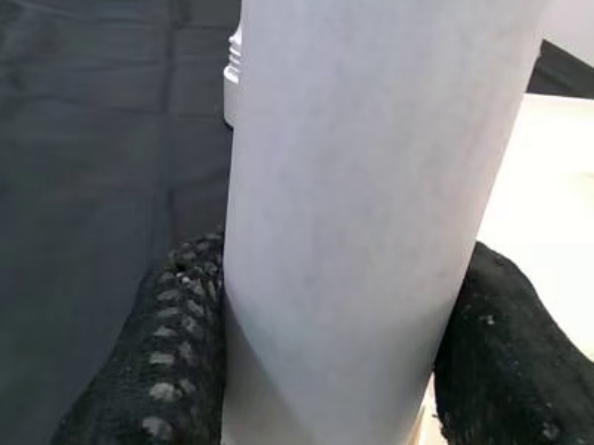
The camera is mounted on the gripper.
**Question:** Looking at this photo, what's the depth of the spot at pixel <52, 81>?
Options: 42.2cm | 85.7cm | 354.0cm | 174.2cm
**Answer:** 42.2cm

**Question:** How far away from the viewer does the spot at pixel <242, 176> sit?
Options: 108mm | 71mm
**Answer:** 71mm

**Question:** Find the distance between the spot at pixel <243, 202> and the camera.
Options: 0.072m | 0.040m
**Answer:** 0.072m

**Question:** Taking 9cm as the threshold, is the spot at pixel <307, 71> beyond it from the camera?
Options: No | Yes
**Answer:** No

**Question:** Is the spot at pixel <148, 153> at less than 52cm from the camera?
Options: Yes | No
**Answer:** Yes

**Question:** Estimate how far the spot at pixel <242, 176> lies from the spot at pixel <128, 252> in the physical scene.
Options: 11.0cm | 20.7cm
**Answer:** 20.7cm

